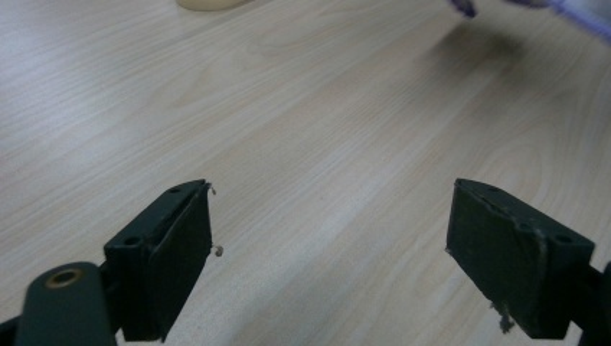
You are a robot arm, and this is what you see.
1. So how far away from us is the spot at (x=140, y=228) in this picture? In millimeters, please. Roughly is fine.
67 millimetres.
2. Judging from the image, how far is the spot at (x=140, y=228) from the spot at (x=232, y=82)? In millimeters, please. Roughly is fine.
Close to 168 millimetres.
3. the spot at (x=430, y=137) further than 310 millimetres from cam
(yes/no)
No.
4. Checking: how far is the spot at (x=232, y=82) from my camera right now? In millimeters, please. Roughly is fine.
The depth is 217 millimetres.
5. Distance of the spot at (x=386, y=185) from the lens? In millimeters, please. Roughly is fine.
Somewhere near 168 millimetres.
6. Depth reading at the spot at (x=186, y=75)? In millimeters, please. Roughly is fine.
That's 220 millimetres.
7. Which is nearer to the camera, would you say: the spot at (x=257, y=253) or the spot at (x=43, y=38)?
The spot at (x=257, y=253) is nearer.
8. Please compute the straight-line distance between the spot at (x=386, y=185) and the spot at (x=430, y=137). In millimeters, please. Roughly is fine.
Around 49 millimetres.
